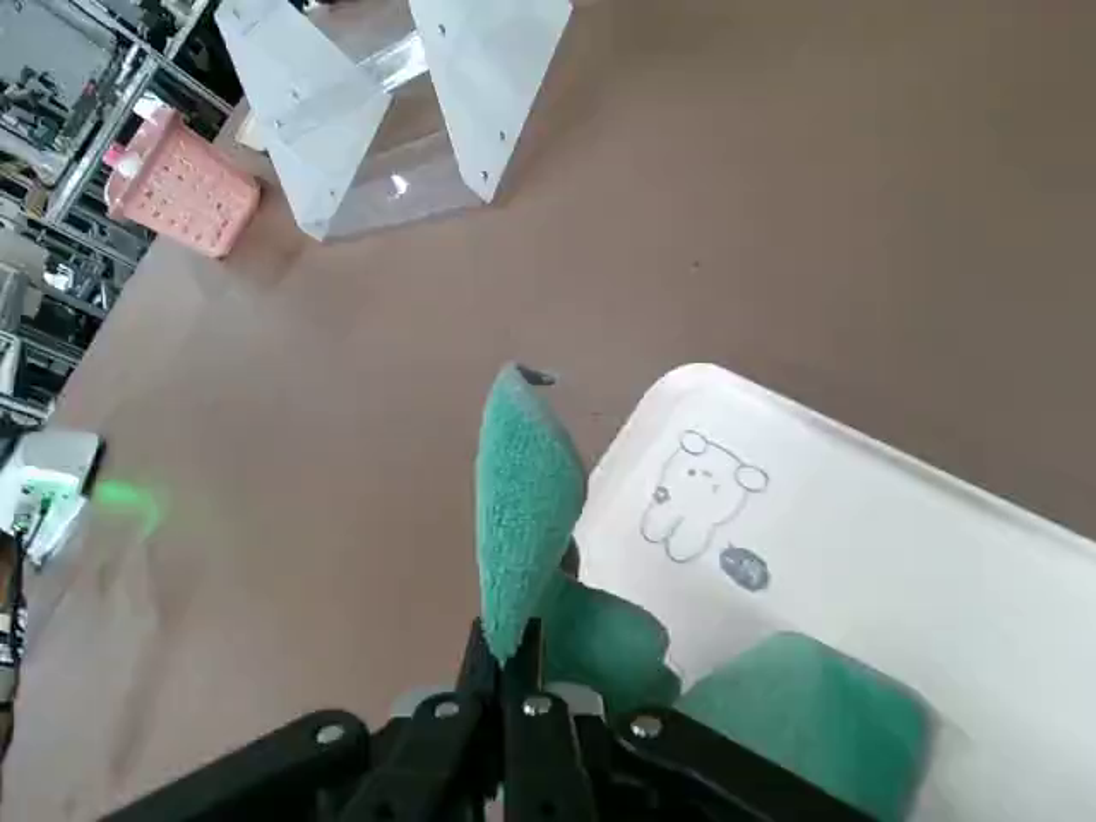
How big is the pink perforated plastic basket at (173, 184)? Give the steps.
Actual size ≈ 21.9 cm
Edge pixels: (125, 152), (242, 227)
Size in the image = sqrt((242 - 125)^2 + (227 - 152)^2) = 139 px
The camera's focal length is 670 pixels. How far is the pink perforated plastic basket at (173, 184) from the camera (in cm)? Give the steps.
Distance = focal length * actual size / size in the image = 670 * 21.9 / 139 = 105.6 cm
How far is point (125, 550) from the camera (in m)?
0.88
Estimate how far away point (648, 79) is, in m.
0.53
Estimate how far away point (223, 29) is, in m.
0.75
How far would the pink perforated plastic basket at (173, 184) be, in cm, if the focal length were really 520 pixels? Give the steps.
Distance = focal length * actual size / size in the image = 520 * 21.9 / 139 = 81.9 cm
